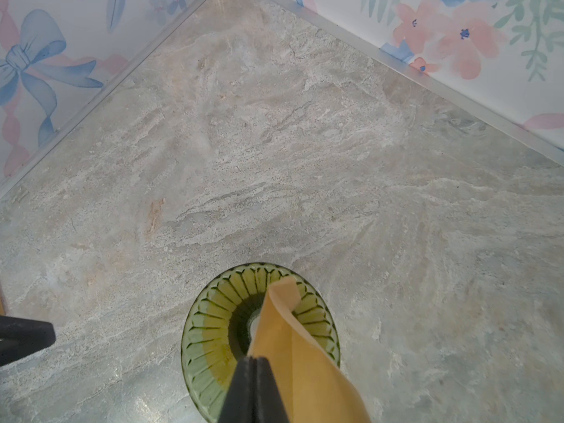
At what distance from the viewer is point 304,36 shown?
18.91 inches

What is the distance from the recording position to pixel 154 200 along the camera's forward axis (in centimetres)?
38.3

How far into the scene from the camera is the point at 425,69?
47.8 centimetres

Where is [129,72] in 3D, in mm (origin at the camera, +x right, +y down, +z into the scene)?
(-264, -225, 458)

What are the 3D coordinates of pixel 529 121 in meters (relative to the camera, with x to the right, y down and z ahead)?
(0.355, -0.122, 0.449)

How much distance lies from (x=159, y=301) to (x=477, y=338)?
1.255ft

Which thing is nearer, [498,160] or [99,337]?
[99,337]

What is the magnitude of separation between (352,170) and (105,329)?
1.251 feet

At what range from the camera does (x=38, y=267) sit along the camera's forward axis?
0.347 meters

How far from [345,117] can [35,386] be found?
527 millimetres

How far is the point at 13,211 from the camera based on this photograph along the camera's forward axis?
0.367 metres

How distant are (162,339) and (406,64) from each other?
1.718 ft

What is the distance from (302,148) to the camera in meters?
0.417

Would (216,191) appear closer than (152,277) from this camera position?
No

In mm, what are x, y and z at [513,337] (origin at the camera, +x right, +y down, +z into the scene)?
(264, 136, 354)

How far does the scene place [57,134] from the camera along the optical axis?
0.457 meters

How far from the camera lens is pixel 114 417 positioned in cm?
30.3

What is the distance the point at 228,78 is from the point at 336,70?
0.572 feet

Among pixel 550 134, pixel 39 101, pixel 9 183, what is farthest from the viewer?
pixel 550 134

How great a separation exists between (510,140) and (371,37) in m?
0.254

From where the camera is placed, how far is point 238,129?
0.423 metres

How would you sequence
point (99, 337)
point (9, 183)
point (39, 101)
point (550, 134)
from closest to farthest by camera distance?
point (99, 337)
point (9, 183)
point (39, 101)
point (550, 134)

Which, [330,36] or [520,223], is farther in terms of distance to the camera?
[330,36]
